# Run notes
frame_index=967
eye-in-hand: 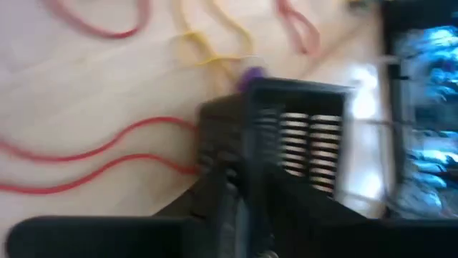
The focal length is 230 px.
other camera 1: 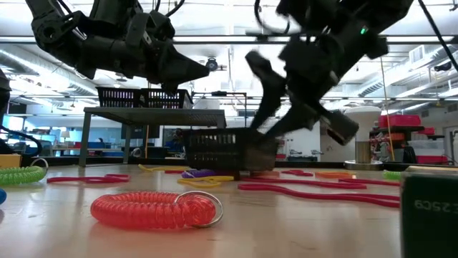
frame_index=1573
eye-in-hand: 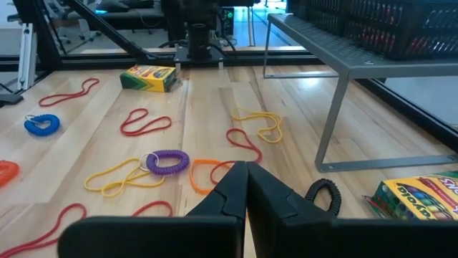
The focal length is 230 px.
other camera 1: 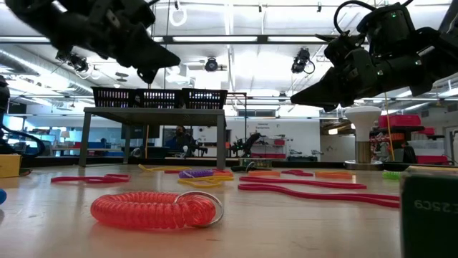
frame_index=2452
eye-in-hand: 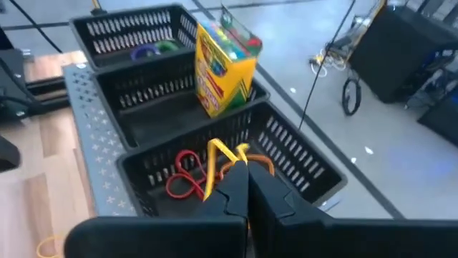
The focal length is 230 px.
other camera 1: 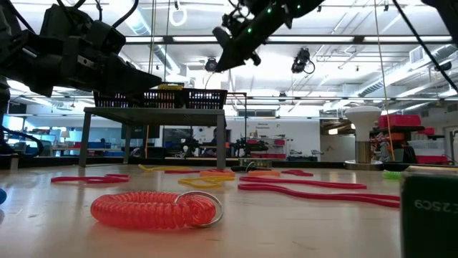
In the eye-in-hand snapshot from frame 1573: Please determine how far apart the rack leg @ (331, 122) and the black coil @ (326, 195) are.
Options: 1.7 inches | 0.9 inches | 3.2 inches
3.2 inches
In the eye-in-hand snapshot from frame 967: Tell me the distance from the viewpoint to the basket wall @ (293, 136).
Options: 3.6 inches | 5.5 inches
5.5 inches
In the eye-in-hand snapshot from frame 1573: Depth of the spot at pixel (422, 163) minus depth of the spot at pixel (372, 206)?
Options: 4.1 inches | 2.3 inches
2.3 inches
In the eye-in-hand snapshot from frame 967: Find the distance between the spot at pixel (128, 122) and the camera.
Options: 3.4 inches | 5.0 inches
5.0 inches
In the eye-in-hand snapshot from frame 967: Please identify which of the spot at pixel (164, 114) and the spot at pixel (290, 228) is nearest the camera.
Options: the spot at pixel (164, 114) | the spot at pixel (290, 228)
the spot at pixel (290, 228)
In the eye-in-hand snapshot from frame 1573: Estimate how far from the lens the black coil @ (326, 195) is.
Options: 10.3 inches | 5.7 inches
10.3 inches
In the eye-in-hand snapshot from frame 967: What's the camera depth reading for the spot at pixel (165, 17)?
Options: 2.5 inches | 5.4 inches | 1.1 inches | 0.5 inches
5.4 inches
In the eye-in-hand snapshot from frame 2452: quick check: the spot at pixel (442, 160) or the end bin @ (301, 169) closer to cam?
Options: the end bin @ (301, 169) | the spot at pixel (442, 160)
the end bin @ (301, 169)
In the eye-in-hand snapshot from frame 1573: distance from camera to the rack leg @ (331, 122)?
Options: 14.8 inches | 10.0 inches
10.0 inches
